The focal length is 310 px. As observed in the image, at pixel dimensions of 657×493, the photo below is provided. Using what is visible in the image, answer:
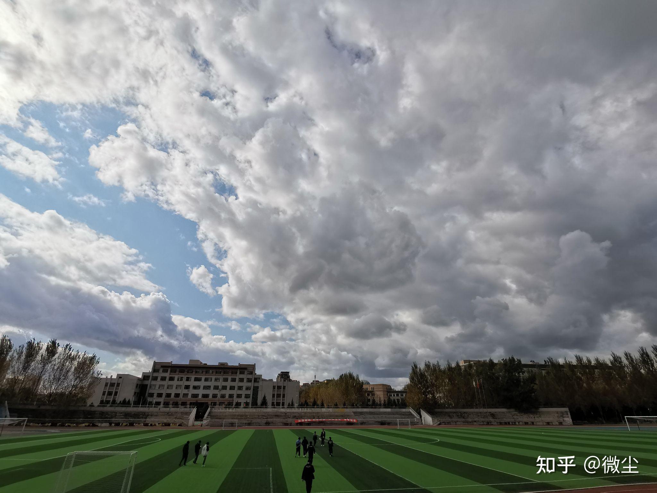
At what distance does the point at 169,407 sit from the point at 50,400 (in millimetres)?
30056

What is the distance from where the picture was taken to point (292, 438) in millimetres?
42594

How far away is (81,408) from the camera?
242 feet

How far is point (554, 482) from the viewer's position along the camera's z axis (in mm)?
19312

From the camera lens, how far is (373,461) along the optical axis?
26.1 metres

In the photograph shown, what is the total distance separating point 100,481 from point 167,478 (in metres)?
4.19

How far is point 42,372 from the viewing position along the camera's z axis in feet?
258

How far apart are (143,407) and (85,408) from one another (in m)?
12.2

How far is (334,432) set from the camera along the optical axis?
172 feet

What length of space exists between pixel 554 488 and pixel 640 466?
11.9 meters

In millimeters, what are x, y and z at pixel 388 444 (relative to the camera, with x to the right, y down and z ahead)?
(6955, 23027, 36375)

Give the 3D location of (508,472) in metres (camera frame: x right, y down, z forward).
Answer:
(12.57, 15.80, 21.84)

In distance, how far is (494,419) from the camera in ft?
261

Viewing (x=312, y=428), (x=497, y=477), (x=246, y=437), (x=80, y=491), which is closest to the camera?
(x=80, y=491)

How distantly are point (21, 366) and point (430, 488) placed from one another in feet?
333

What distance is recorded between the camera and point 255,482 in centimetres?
1919

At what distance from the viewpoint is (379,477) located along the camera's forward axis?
20.5 meters

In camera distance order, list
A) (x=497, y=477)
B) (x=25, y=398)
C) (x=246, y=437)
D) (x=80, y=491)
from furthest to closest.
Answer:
(x=25, y=398), (x=246, y=437), (x=497, y=477), (x=80, y=491)

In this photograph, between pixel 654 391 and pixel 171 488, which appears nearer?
pixel 171 488

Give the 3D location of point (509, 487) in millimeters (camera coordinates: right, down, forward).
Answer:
(10671, 14161, 18406)

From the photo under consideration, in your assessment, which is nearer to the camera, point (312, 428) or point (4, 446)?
point (4, 446)

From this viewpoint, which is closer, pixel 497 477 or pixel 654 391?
pixel 497 477

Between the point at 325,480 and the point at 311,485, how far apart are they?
16.8ft
